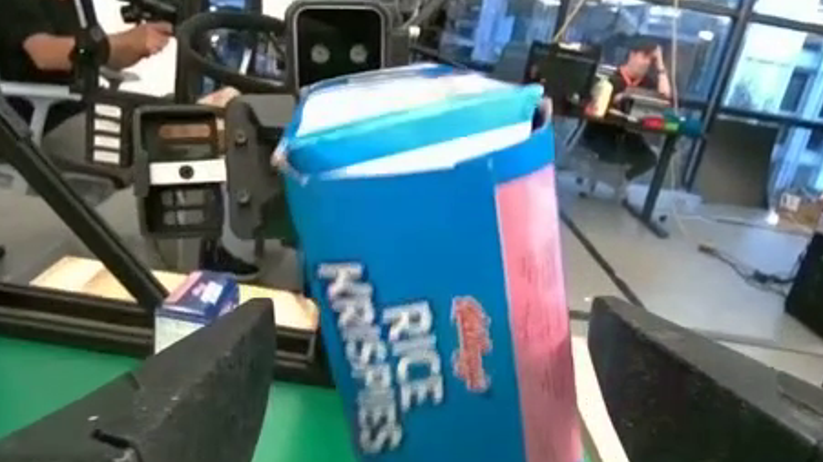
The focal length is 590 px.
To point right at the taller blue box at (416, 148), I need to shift 0.3 in to the left and 1.4 in up.
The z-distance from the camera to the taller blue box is 3.3 in.
